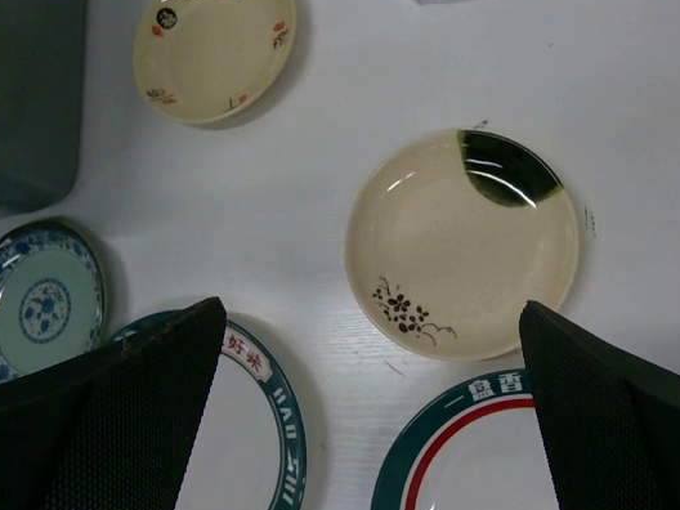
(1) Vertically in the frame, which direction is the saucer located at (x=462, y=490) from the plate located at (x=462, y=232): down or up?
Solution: Down
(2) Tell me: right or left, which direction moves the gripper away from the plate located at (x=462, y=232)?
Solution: Left
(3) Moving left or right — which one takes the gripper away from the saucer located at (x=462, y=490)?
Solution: Left
